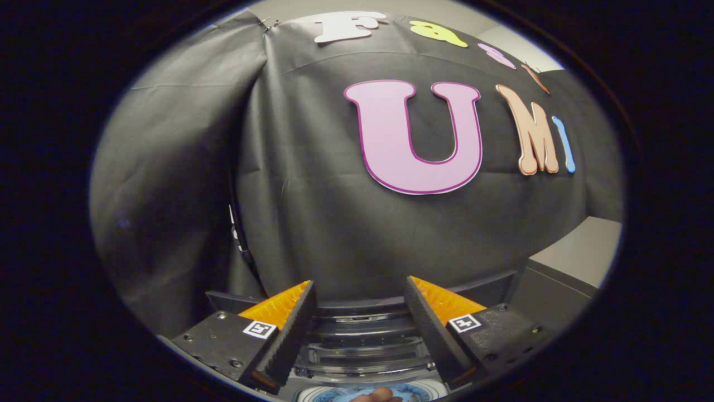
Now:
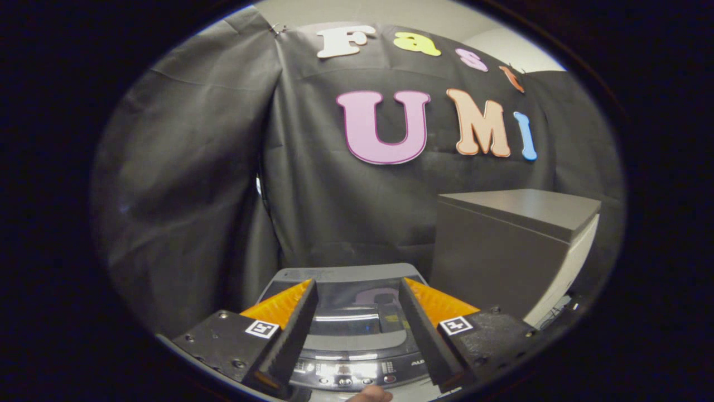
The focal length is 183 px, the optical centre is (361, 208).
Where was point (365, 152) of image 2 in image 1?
[393, 175]
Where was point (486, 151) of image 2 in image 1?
[542, 167]
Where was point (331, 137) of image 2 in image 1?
[339, 152]
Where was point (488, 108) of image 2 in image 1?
[535, 111]
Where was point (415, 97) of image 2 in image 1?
[460, 91]
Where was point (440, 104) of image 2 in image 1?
[491, 103]
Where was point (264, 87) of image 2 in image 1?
[236, 81]
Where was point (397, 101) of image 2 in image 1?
[438, 96]
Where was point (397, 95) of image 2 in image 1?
[436, 87]
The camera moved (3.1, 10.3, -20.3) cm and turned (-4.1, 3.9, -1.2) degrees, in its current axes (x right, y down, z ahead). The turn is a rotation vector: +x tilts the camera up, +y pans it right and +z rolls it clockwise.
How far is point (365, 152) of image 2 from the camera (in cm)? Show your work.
Same point in image 1: (393, 175)
Lens distortion: too large to triangulate
Depth by eye ≈ 55.0 cm
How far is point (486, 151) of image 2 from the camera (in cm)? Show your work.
Same point in image 1: (542, 167)
Lens distortion: too large to triangulate
Depth by eye ≈ 53.1 cm
